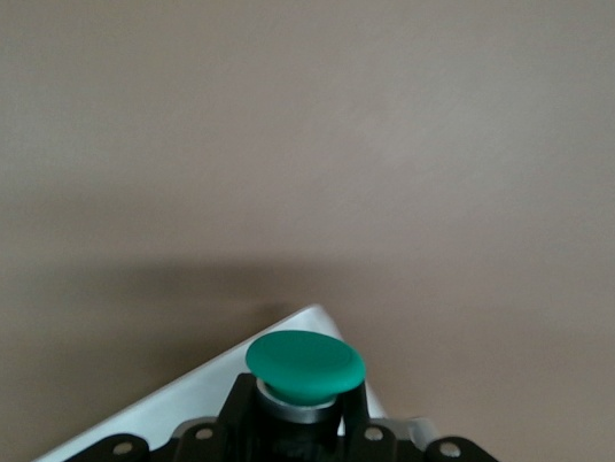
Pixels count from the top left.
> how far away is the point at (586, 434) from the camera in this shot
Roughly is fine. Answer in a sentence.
The picture puts the point at (586, 434) at a depth of 338 millimeters.
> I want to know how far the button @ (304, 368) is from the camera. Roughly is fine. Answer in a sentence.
The button @ (304, 368) lies at roughly 143 millimeters from the camera.
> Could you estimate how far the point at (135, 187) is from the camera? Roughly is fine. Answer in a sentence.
The distance from the camera to the point at (135, 187) is 336 millimeters.
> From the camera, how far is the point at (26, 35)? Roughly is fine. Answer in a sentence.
The point at (26, 35) is at a depth of 330 millimeters.
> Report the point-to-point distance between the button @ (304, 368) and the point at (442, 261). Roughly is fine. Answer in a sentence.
The 3D distance between the button @ (304, 368) and the point at (442, 261) comes to 216 millimeters.
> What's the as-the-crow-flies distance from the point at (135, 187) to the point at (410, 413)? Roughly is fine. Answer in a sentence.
The point at (410, 413) lies at a distance from the point at (135, 187) of about 272 millimeters.
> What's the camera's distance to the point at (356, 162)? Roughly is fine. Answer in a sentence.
The distance from the camera to the point at (356, 162) is 329 millimeters.
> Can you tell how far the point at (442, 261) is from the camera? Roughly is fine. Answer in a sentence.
In camera coordinates, the point at (442, 261) has a depth of 332 millimeters.
